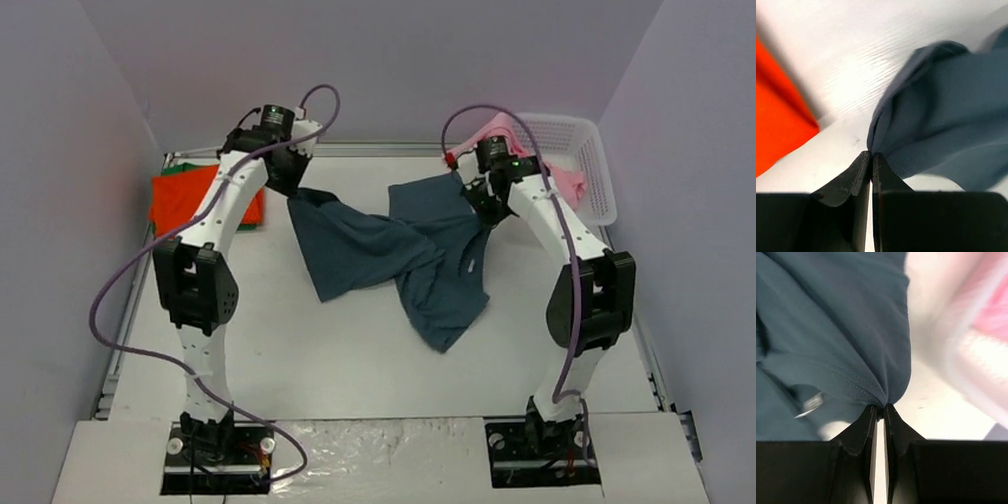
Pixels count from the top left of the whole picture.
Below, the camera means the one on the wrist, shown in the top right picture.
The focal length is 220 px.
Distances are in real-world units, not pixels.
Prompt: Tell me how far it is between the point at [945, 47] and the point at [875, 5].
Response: roughly 10.1 cm

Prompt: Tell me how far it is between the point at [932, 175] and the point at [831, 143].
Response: roughly 15.9 cm

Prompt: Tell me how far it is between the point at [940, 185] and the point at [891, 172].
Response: roughly 24.8 cm

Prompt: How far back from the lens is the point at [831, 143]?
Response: Somewhere near 32.3 cm.

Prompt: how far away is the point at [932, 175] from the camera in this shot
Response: Maybe 32.0 cm.

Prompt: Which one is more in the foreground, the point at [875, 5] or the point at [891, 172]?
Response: The closer one is the point at [891, 172].

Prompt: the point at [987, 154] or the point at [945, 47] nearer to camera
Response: The point at [945, 47].

